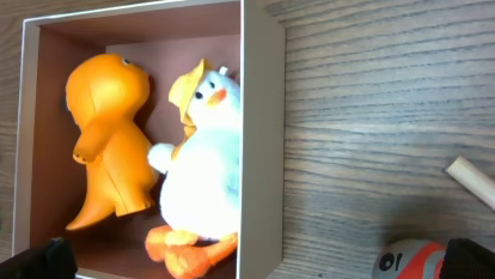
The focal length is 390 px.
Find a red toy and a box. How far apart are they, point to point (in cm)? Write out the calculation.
Red toy: pixel (408, 264), depth: about 23.2 cm
Box: pixel (164, 34), depth: about 33.7 cm
Offset in the image plane: about 23.4 cm
Depth offset = 33.7 - 23.2 = 10.5 cm
Straight-line distance = sqrt(offset in the image plane^2 + depth offset^2) = sqrt(23.4^2 + 10.5^2) = 25.6 cm
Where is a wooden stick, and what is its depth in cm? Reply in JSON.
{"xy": [480, 185], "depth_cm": 25.1}
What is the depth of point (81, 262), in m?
0.304
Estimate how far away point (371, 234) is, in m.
0.288
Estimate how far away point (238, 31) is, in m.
0.324
